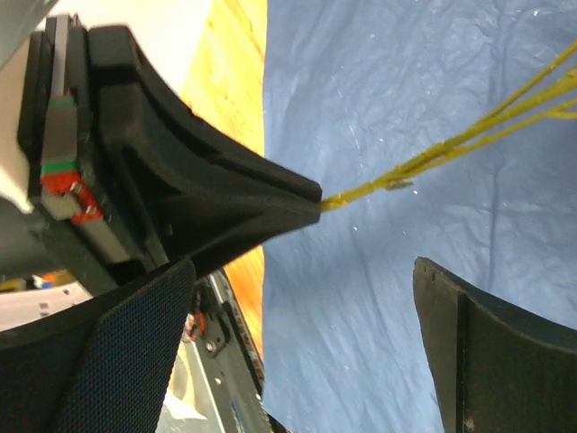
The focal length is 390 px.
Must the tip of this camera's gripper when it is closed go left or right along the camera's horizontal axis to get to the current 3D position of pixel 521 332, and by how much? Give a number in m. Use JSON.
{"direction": "right", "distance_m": 0.040}

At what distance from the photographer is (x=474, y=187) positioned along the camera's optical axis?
251mm

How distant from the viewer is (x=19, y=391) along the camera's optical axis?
0.216ft

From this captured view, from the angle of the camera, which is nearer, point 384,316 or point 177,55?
point 384,316

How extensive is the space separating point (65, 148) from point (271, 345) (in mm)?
394

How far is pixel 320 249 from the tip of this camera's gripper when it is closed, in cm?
23.5

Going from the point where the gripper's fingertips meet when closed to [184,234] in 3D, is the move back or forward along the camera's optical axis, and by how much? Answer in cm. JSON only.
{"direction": "forward", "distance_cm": 1.9}

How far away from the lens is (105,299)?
0.10 m

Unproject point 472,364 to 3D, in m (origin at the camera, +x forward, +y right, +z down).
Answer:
(0.089, 0.044, 0.035)

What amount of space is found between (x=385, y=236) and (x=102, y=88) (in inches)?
9.75

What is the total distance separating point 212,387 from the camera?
581 mm

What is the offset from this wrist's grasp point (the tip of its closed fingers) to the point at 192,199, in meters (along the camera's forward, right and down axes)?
(0.003, -0.043, -0.025)

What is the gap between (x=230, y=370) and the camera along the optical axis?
0.54 metres

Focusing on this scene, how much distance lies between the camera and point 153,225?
14.0 centimetres

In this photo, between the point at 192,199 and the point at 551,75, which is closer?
the point at 192,199

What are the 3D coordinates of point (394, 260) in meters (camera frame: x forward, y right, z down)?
(0.308, 0.086, 0.035)

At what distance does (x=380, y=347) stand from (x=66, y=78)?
29.1cm

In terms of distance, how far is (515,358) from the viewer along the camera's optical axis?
0.07 metres

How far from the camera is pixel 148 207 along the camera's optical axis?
135 mm

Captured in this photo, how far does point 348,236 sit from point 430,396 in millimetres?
144

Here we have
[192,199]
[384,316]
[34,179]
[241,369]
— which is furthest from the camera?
[241,369]

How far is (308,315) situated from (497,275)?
0.678 ft

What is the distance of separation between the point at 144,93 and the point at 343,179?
0.801ft

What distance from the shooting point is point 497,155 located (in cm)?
23.9

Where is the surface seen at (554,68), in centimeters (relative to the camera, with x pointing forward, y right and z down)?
(20.9, 15.3, -8.5)

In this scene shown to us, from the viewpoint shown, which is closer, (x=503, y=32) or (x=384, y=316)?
(x=503, y=32)

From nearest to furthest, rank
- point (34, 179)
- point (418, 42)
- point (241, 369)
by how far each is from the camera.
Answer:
point (34, 179) → point (418, 42) → point (241, 369)
